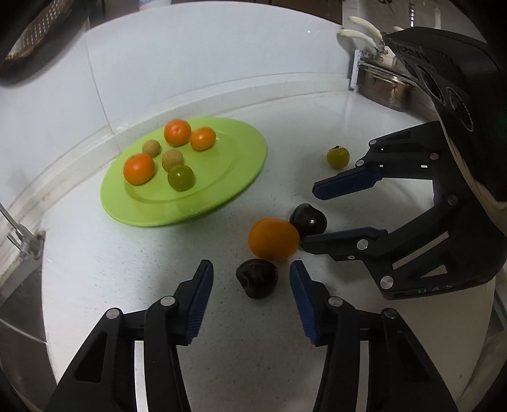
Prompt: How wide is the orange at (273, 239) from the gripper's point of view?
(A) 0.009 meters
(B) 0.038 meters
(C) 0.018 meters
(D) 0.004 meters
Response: B

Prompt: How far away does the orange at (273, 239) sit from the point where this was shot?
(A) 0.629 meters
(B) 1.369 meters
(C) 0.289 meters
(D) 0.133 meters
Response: D

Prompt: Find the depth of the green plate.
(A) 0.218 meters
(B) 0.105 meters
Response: A

